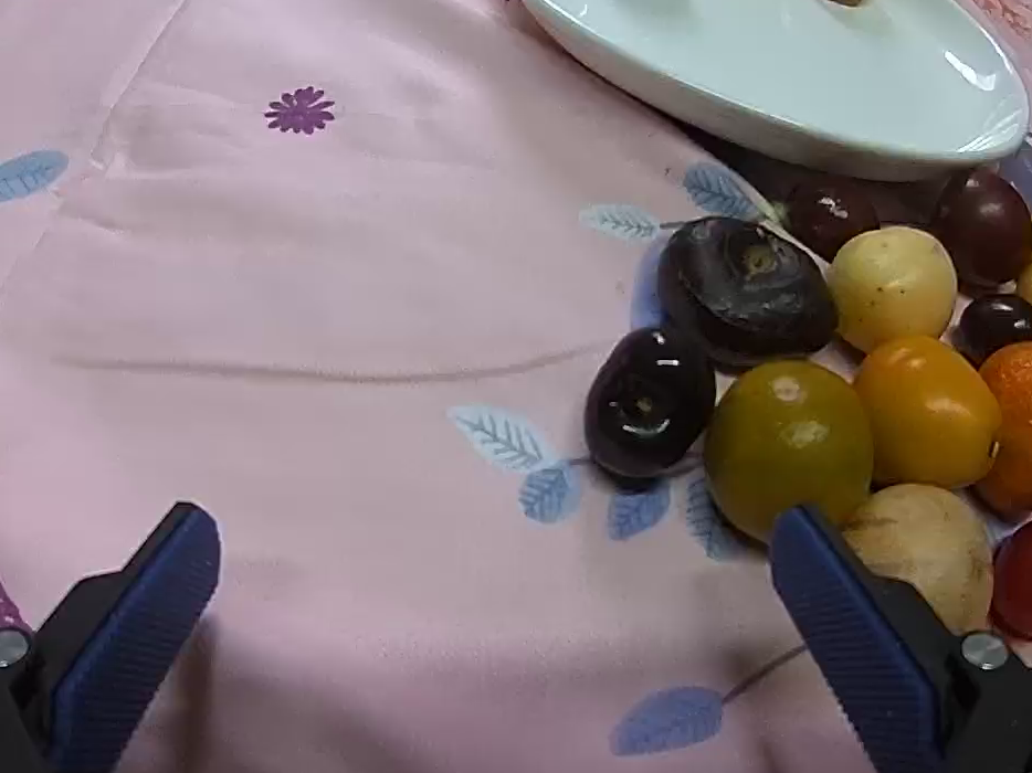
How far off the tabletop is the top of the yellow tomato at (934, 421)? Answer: Roughly 37 mm.
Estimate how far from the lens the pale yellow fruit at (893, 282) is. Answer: Roughly 151 mm.
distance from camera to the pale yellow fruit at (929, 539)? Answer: Roughly 109 mm.
